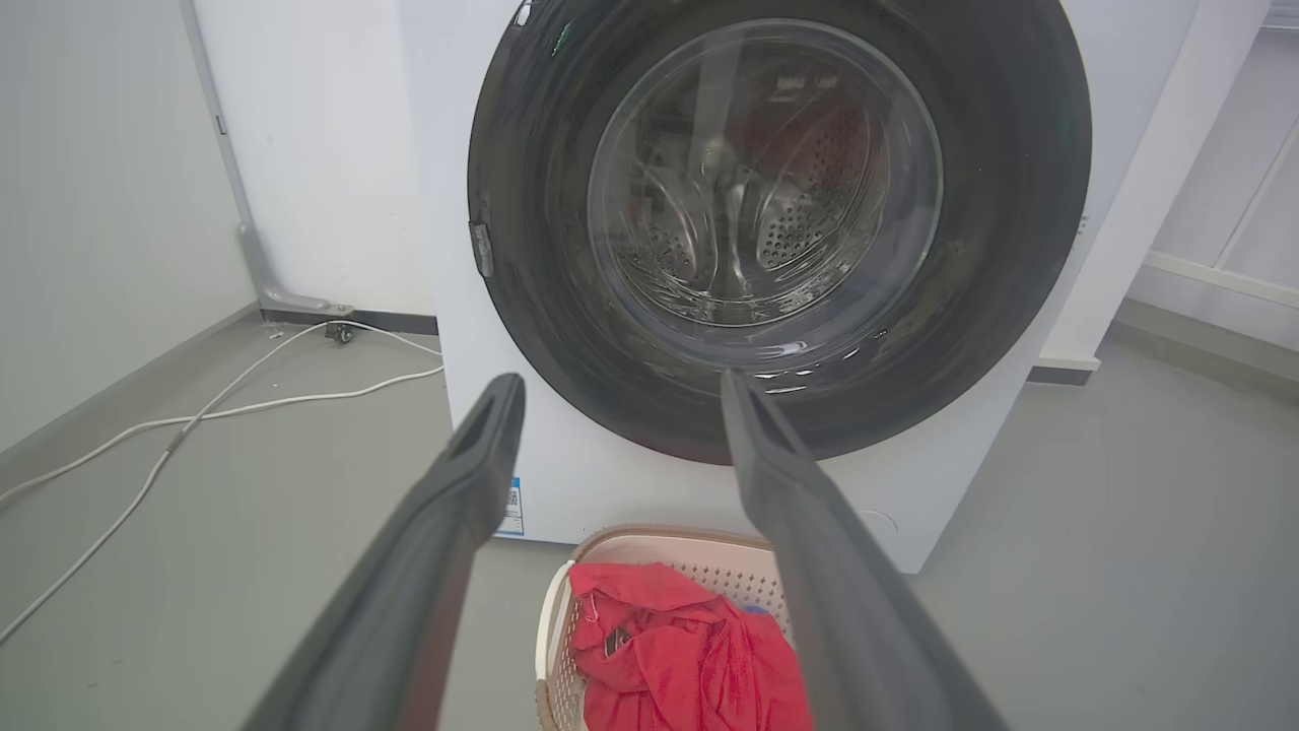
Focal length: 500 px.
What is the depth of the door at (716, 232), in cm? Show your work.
Actual span ≈ 48.4 cm
Endpoints: (470, 232), (1075, 232)
Span in the image = 1075 − 470 = 605 px
Depth = focal length × actual span ÷ span in the image = 500 × 48.4 ÷ 605 = 40.0 cm
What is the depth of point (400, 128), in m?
0.931
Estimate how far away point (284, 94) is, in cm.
92.8
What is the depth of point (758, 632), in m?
0.499
